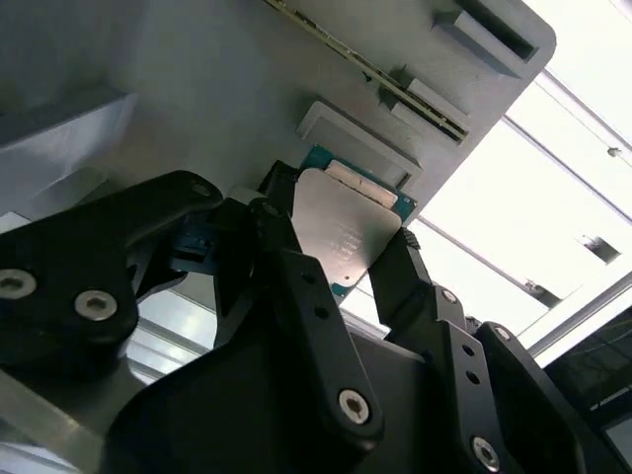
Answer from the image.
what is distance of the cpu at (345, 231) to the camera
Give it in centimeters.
The cpu at (345, 231) sits about 14.8 centimeters away.
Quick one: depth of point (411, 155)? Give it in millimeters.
Looks like 179 millimeters.
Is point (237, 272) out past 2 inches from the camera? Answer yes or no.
Yes.
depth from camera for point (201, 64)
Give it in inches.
It's about 6.4 inches away.
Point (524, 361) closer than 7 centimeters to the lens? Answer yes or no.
No.
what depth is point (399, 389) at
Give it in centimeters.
Roughly 8.0 centimeters from the viewpoint.
